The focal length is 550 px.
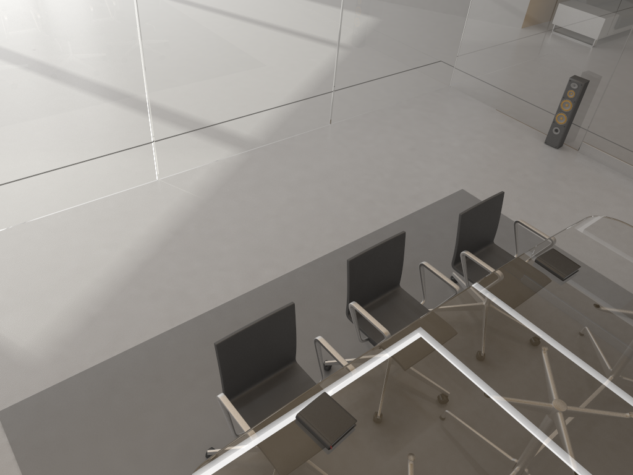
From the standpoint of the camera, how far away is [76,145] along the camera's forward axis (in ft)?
13.0

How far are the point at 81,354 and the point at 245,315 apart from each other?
984 mm

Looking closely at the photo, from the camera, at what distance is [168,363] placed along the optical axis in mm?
3183

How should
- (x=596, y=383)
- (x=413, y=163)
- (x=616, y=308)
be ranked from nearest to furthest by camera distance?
(x=596, y=383), (x=616, y=308), (x=413, y=163)

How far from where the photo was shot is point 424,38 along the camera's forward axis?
5.76 m

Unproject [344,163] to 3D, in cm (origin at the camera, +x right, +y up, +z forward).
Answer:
(25, 68, 501)

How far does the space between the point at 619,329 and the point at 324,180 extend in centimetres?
270

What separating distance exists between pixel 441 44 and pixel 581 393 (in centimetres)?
457

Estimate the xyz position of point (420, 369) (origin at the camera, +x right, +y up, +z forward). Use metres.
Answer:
(0.45, -0.58, 2.40)

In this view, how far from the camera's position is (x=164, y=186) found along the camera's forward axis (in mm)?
4522

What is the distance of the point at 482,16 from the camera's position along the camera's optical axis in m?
5.85

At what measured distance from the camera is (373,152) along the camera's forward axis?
5207 mm

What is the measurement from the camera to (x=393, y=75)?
227 inches

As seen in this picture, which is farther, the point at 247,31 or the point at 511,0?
the point at 511,0

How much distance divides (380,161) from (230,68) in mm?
1587

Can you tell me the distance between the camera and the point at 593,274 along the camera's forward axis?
9.78ft

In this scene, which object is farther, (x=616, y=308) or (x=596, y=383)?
(x=616, y=308)

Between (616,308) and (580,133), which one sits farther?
(580,133)

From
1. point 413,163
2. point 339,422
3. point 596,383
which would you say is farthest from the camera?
point 413,163

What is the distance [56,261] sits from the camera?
148 inches

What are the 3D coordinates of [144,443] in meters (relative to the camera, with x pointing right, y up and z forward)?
(-0.88, -1.05, 2.80)

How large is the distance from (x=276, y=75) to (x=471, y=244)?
7.83 feet

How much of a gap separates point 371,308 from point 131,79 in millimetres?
2416
